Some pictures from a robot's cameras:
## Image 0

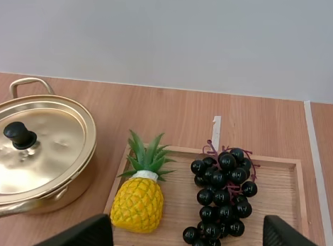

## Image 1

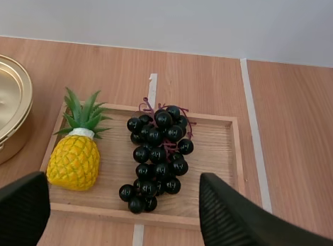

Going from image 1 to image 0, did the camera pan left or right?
Left
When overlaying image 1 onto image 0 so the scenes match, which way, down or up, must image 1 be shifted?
Down
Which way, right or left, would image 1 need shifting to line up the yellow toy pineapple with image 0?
Right
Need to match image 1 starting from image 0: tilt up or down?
Down
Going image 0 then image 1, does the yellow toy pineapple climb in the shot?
Yes
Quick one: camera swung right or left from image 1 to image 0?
Left
